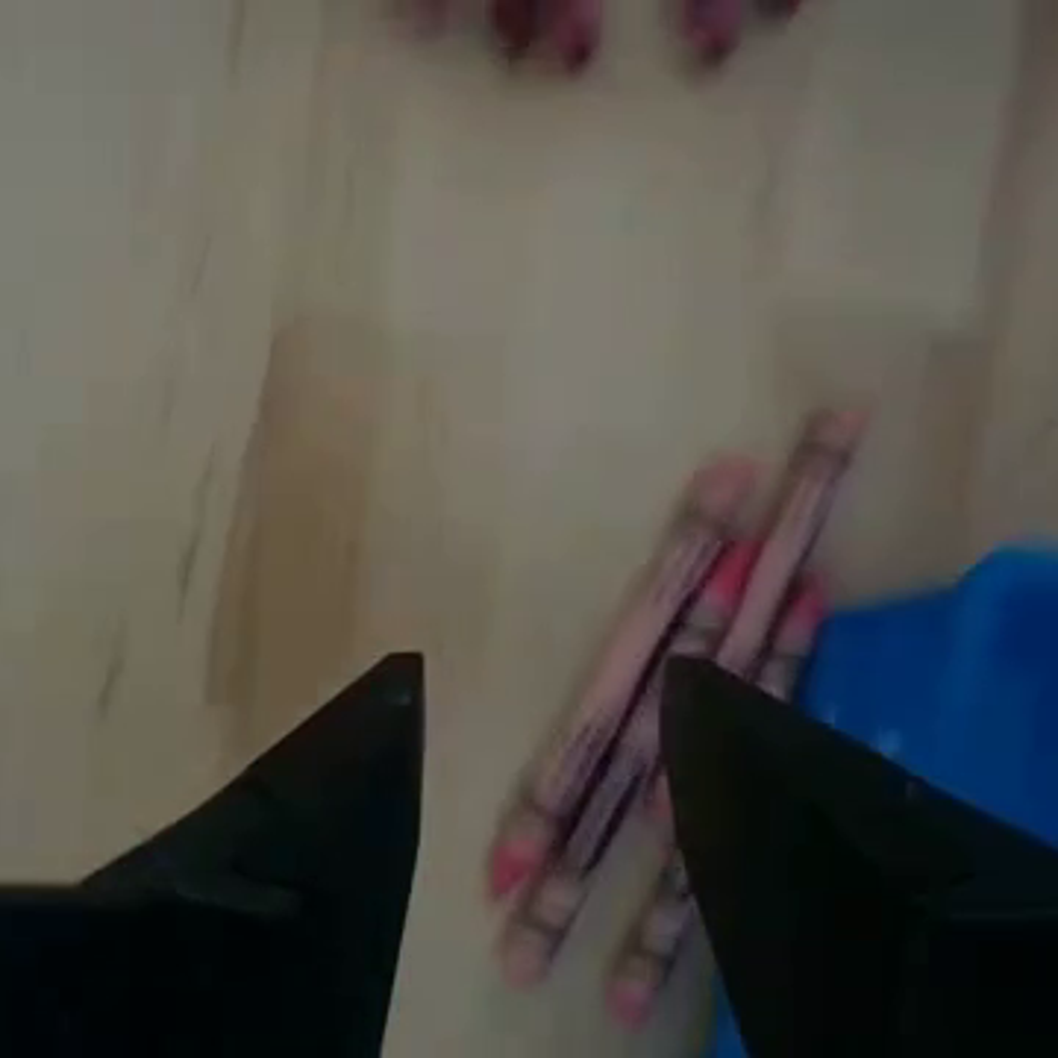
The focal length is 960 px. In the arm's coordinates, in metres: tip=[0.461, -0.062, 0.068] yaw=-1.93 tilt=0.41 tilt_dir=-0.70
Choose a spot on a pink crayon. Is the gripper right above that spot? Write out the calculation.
Pink crayon: at (724, 483)
Where the gripper would land: (470, 655)
Offset right in the picture ≈ 0.049 m
Offset up in the picture ≈ 0.031 m
Picture right, in the arm's axes = (cos(yaw), sin(yaw)) = (cos(-1.93), sin(-1.93)) = (-0.352, -0.936)
Picture up, in the arm's axes = (-sin(yaw), cos(yaw)) = (0.936, -0.352)
Move = offset right × picture right + offset up × picture up = 0.049 × (-0.352, -0.936) + 0.031 × (0.936, -0.352) = (0.012, -0.057) m
New position = tip + move = (0.461, -0.062) + (0.012, -0.057) = (0.473, -0.119) m
Distance to move = √(0.012² + (-0.057)²) = 0.058 m
Lined up (within 0.02 m)? 0.058 ≥ 0.02, so no
